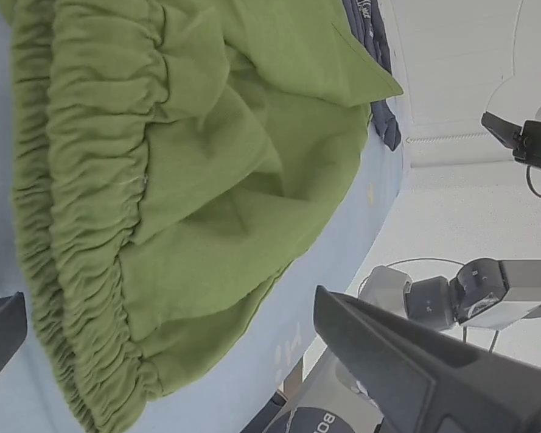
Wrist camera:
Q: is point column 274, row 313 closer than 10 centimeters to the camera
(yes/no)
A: No.
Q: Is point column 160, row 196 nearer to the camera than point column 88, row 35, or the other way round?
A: Point column 88, row 35 sits closer.
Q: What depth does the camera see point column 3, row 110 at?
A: Approximately 7.4 centimeters.
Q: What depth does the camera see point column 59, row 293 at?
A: Its depth is about 7.3 centimeters.
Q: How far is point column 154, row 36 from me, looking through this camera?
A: That's 6.7 centimeters.
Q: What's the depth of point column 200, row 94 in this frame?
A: Looks like 8.3 centimeters.
